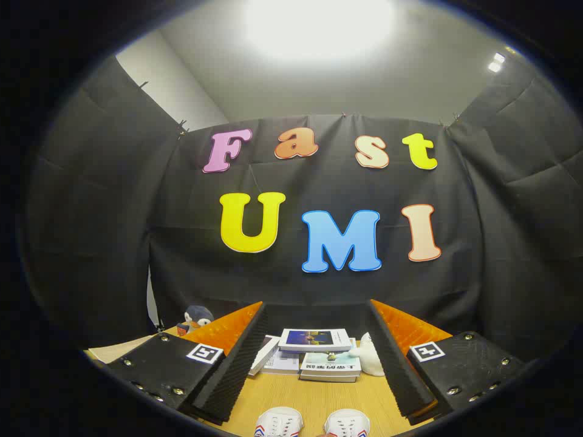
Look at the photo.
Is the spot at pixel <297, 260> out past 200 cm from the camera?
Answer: No
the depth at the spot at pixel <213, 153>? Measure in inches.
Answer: 44.0 in, roughly.
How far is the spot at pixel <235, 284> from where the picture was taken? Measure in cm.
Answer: Depth: 89.5 cm.
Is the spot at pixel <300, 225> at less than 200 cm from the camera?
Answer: Yes
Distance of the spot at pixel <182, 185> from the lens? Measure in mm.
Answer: I'd say 1079 mm.
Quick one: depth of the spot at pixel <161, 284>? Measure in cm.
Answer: 93.4 cm or so.
